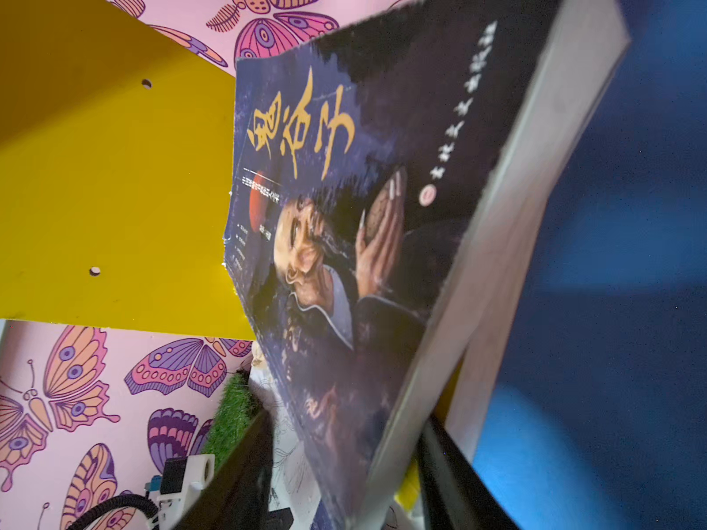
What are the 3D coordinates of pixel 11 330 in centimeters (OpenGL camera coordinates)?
(-52.4, -9.3, -44.0)

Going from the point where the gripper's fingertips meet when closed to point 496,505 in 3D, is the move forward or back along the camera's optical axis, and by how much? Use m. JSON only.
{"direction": "back", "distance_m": 0.033}

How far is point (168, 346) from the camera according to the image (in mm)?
572

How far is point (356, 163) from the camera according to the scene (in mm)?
98

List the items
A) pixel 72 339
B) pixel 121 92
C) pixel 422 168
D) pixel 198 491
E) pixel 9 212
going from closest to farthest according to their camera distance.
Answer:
pixel 422 168 → pixel 9 212 → pixel 121 92 → pixel 198 491 → pixel 72 339

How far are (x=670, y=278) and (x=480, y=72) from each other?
7.5 cm

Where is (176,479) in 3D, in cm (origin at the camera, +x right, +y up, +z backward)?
(-19.0, -21.5, -31.8)

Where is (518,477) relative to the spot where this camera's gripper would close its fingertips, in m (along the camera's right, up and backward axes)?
(0.058, -0.017, -0.006)

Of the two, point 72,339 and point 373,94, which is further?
point 72,339

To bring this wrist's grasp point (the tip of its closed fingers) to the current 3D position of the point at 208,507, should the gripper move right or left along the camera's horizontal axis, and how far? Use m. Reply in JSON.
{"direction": "left", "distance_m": 0.025}

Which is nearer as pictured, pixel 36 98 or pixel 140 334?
pixel 36 98

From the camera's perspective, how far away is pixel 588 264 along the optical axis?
9.8 cm

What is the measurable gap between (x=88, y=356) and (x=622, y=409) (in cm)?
68.0

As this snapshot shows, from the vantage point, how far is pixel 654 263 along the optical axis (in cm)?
8.6

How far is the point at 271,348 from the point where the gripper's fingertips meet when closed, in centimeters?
6.5

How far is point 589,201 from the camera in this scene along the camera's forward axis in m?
0.10

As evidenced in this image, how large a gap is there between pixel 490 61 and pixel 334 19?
334 millimetres

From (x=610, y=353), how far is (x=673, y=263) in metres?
0.03

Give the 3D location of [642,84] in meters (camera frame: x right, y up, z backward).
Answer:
(0.090, 0.053, -0.095)

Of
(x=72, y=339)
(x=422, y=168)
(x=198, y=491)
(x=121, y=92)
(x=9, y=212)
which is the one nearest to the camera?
(x=422, y=168)

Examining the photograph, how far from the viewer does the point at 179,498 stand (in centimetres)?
30.9

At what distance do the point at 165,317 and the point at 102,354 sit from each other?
0.42m

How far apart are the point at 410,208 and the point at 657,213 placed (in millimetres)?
73

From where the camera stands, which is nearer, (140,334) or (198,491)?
(198,491)

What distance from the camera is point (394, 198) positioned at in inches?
3.22

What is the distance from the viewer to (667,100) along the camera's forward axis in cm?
9.0

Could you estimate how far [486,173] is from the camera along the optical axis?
0.06m
